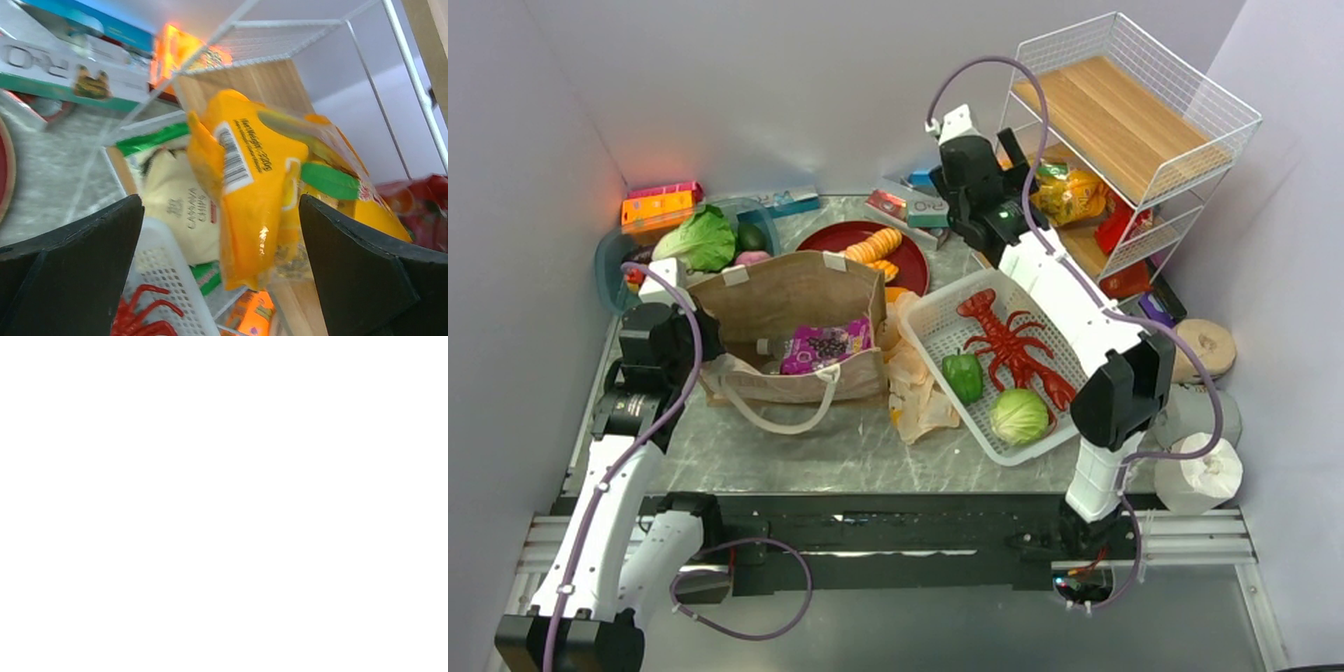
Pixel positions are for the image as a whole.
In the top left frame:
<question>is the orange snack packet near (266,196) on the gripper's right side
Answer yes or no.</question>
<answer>Yes.</answer>
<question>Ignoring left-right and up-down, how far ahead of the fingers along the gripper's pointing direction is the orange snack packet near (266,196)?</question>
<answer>0.6 cm.</answer>
